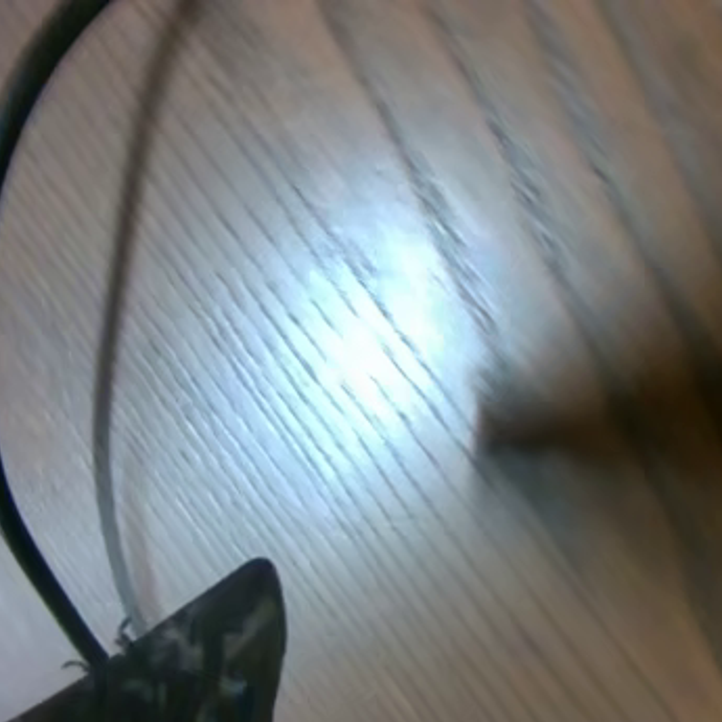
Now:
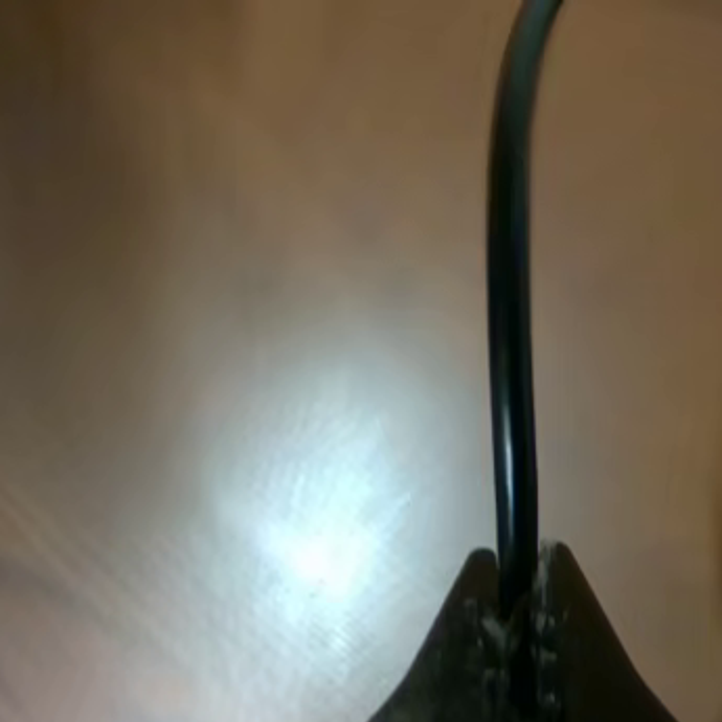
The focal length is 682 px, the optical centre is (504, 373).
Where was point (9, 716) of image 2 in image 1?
out of view
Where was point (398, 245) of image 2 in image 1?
out of view
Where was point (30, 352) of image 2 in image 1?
out of view
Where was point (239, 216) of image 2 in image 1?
out of view
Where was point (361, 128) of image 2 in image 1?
out of view
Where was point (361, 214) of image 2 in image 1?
out of view
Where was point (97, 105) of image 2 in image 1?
out of view
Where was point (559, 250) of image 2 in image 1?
out of view
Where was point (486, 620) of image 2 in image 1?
on the gripper
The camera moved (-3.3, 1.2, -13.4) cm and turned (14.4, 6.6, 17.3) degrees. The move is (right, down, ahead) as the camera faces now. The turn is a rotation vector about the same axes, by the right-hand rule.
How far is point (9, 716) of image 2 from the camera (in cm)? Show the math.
Match in image 1: out of view, so can't triangulate
Depth ≈ 30.3 cm
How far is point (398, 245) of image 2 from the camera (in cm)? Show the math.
Match in image 1: out of view, so can't triangulate
Depth ≈ 24.1 cm
